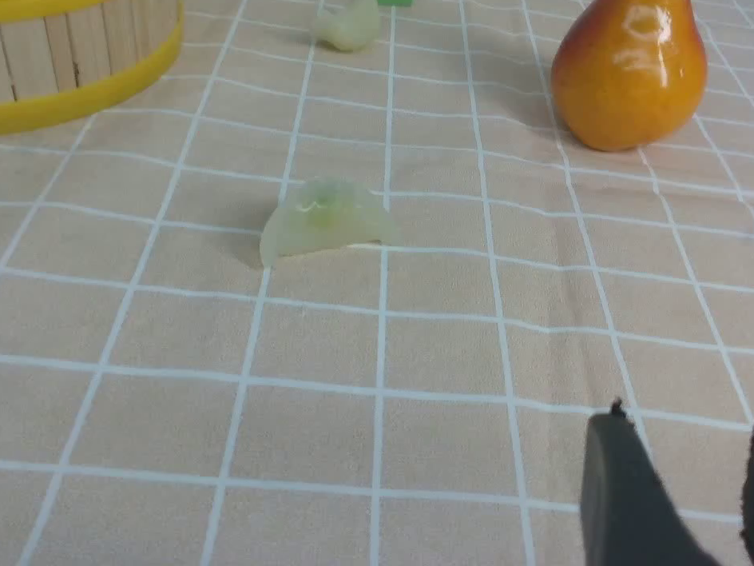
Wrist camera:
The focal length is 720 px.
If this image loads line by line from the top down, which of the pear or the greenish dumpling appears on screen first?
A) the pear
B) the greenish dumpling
A
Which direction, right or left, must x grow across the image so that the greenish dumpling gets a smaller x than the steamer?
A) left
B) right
A
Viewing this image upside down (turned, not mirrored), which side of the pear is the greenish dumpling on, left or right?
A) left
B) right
B
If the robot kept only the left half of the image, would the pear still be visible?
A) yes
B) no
B
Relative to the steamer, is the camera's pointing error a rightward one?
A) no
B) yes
B
